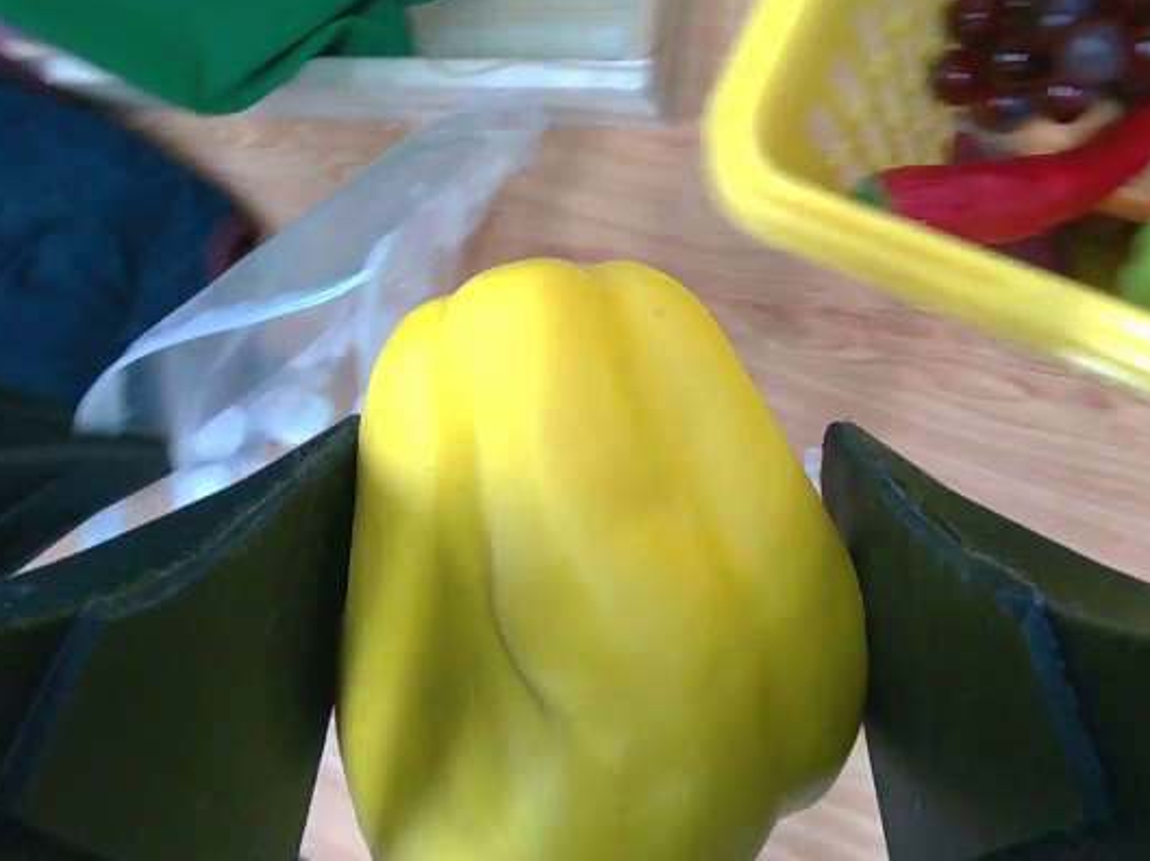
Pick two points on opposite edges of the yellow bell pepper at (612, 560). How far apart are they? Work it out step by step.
Actual span ≈ 6.6 cm
Opposite edges: (353, 560), (848, 560)
Span in pixels = 848 − 353 = 495 px
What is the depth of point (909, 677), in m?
0.108
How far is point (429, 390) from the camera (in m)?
0.111
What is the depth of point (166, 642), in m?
0.081
